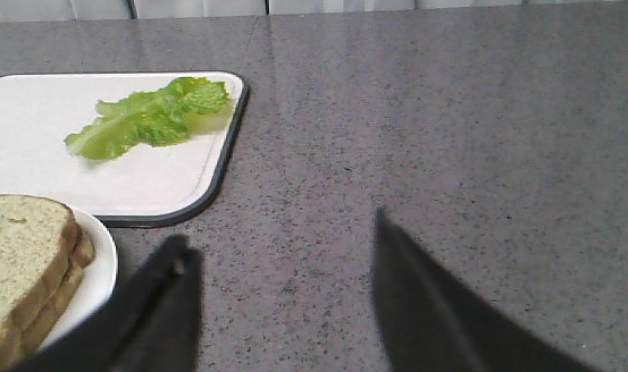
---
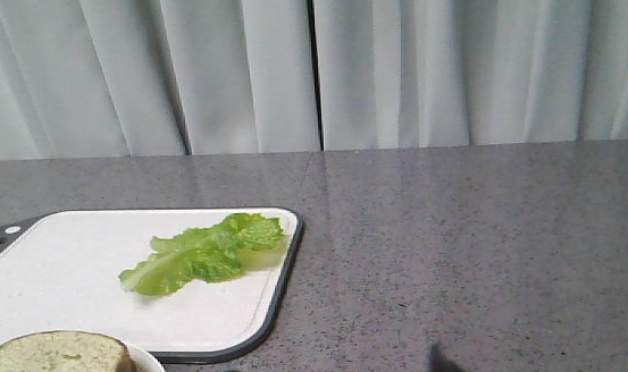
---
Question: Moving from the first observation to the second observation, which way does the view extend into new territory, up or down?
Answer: Up

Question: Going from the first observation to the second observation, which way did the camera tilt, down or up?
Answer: Up

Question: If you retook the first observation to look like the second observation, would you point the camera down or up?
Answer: Up

